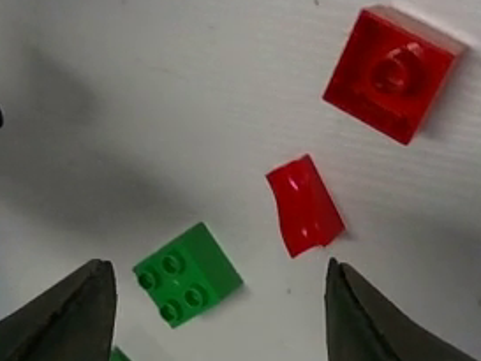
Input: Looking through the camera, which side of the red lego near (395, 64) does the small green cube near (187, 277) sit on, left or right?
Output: left
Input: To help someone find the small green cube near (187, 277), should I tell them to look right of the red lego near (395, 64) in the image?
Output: no
